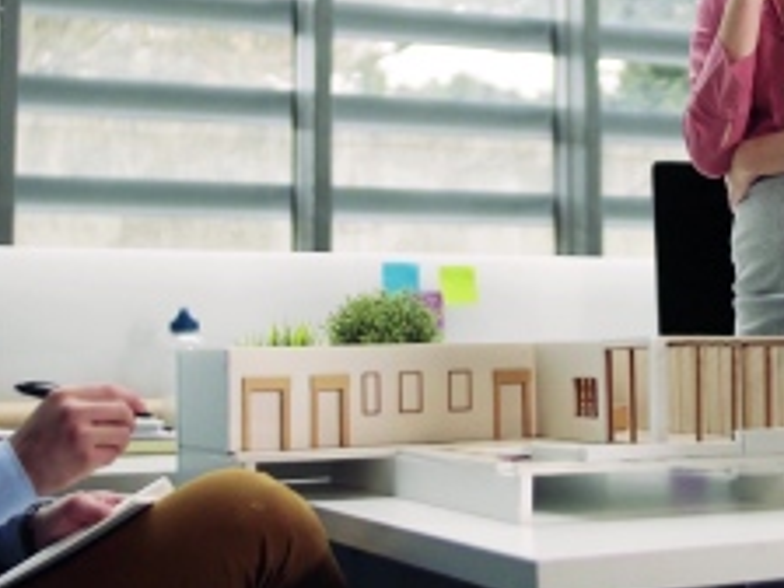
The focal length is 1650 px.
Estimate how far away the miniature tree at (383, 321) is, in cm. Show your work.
Endpoints: (326, 322), (438, 319)
True size: about 11.7 cm
Size in pixels = sqrt((438 - 326)^2 + (322 - 319)^2) = 112 px
Depth = focal length * true size / size in pixels = 1650 * 11.7 / 112 = 172.4 cm
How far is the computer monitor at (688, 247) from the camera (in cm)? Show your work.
Endpoints: (689, 163), (694, 335)
True size: about 30.7 cm
Size in pixels = sqrt((694 - 689)^2 + (335 - 163)^2) = 172 px
Depth = focal length * true size / size in pixels = 1650 * 30.7 / 172 = 294.5 cm
